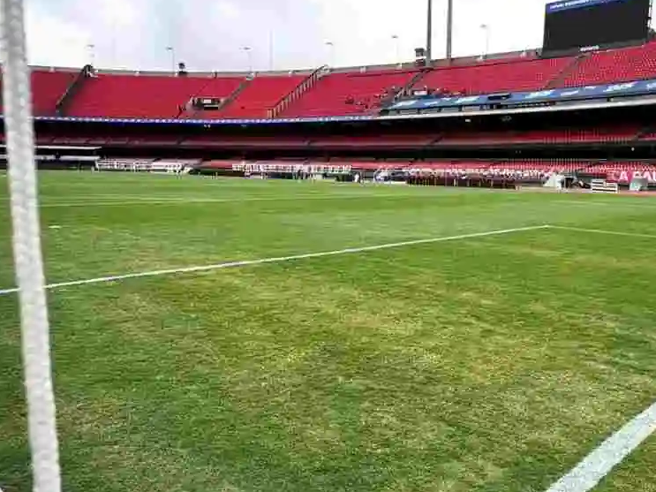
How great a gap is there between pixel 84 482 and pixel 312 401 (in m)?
1.12

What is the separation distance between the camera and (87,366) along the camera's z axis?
3460mm

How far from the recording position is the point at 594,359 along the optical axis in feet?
12.1

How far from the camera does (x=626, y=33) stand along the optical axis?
39.9m

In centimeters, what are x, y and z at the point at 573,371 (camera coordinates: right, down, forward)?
(143, 73, 349)

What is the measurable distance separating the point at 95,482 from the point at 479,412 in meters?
1.71

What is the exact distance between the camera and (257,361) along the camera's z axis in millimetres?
3575

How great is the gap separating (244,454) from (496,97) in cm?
4338

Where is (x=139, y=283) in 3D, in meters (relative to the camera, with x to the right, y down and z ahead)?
(-1.71, 0.34, 5.62)

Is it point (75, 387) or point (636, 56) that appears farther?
point (636, 56)

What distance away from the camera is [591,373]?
11.4 feet

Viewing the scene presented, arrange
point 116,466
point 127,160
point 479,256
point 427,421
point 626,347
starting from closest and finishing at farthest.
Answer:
point 116,466 < point 427,421 < point 626,347 < point 479,256 < point 127,160

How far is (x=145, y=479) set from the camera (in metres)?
2.28

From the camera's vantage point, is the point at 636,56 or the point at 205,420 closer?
the point at 205,420

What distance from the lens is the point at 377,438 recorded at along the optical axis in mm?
2623

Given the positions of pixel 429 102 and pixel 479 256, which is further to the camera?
pixel 429 102

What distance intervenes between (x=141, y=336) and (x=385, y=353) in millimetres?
1595

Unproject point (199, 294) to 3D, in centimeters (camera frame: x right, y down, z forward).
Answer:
(-109, 41, 523)

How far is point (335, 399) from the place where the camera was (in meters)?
3.05

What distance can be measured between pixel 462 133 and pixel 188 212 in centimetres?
3543

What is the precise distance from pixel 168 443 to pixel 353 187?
25227 mm

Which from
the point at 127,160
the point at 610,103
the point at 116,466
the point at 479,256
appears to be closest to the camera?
the point at 116,466

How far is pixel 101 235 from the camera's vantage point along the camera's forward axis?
887 cm
